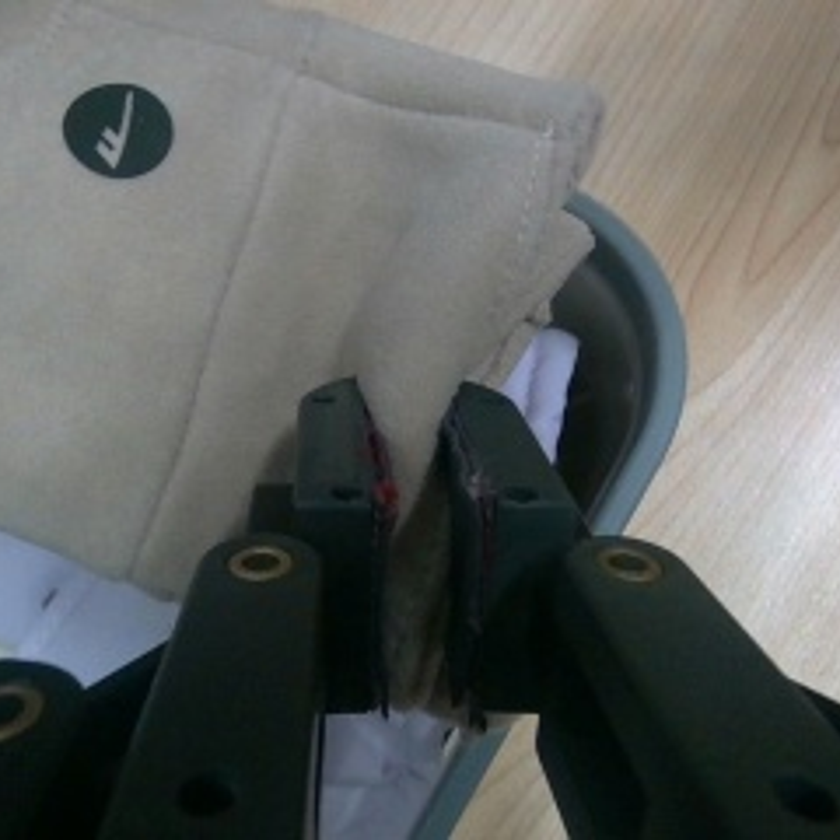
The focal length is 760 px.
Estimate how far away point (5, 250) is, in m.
0.122
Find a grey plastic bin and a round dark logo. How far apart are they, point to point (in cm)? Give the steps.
Grey plastic bin: at (614, 306), depth ~ 13.8 cm
Round dark logo: at (113, 127), depth ~ 13.9 cm
Offset in the image plane ~ 9.7 cm
Depth offset = 13.9 - 13.8 = 0.1 cm
Straight-line distance = sqrt(offset in the image plane**2 + depth offset**2) = sqrt(9.7**2 + 0.1**2) = 9.7 cm
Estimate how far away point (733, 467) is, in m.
0.201
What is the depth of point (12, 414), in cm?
10.4
